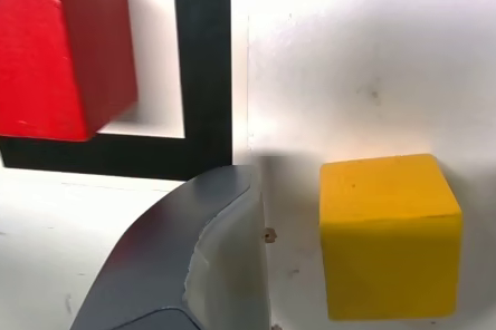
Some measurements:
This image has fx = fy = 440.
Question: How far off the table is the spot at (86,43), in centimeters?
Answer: 3.2 centimetres

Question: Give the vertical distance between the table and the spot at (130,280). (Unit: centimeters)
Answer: 8.8 centimetres

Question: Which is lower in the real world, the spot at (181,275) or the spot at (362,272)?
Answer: The spot at (362,272)

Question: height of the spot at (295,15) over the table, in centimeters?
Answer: 0.0 centimetres

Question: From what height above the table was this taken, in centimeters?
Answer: 14.8 centimetres

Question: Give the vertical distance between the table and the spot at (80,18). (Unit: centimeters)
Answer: 3.2 centimetres

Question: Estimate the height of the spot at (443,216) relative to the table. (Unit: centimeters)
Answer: 4.2 centimetres

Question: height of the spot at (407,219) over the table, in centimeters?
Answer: 4.2 centimetres

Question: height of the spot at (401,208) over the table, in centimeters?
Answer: 3.6 centimetres

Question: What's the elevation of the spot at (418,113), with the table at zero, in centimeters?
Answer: 0.0 centimetres

